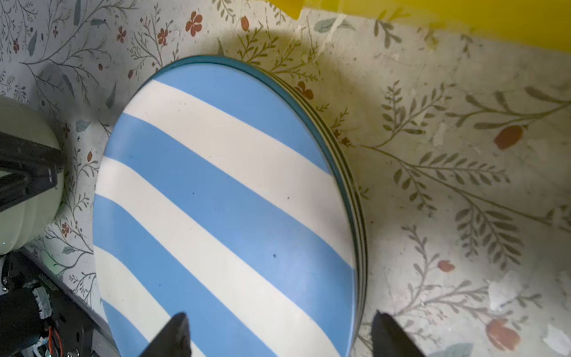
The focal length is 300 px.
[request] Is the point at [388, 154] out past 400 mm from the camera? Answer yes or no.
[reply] no
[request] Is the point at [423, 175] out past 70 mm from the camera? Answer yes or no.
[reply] yes
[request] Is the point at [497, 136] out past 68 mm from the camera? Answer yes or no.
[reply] yes
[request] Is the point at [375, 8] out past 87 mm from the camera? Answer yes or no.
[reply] yes
